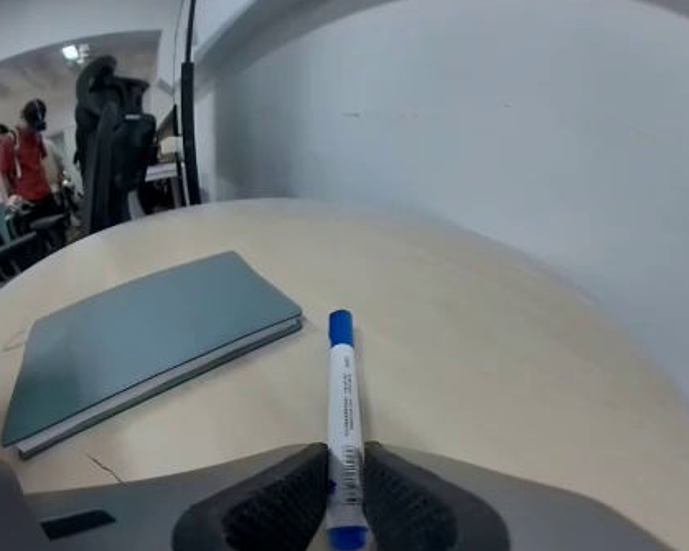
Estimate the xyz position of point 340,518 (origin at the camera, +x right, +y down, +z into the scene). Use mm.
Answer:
(-2, 105, 78)

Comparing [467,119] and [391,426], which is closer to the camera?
[391,426]

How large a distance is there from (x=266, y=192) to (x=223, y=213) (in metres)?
0.853

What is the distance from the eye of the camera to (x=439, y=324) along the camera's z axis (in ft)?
0.681

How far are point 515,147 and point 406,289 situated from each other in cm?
43.8

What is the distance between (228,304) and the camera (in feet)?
0.602

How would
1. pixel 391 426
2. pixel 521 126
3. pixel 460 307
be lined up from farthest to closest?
pixel 521 126 > pixel 460 307 > pixel 391 426

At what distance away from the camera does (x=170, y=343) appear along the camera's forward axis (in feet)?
0.459

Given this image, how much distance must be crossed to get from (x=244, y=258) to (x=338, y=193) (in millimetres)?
639

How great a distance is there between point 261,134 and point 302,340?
4.331 ft

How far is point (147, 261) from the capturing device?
27.0cm

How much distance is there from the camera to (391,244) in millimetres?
380

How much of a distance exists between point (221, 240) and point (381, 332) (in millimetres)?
275

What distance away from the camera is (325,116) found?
827 mm

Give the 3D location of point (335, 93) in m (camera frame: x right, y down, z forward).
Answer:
(-0.029, -0.613, 0.766)

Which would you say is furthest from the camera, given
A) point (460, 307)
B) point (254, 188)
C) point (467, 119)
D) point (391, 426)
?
point (254, 188)

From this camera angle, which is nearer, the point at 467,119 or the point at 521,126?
the point at 521,126

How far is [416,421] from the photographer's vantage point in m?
0.121

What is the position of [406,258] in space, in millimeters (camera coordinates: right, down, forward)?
(84, -25, 338)

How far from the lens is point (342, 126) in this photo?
78.1cm

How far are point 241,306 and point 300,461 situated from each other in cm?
13.0

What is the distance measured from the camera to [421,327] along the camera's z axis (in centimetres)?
20.1

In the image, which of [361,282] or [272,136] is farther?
[272,136]
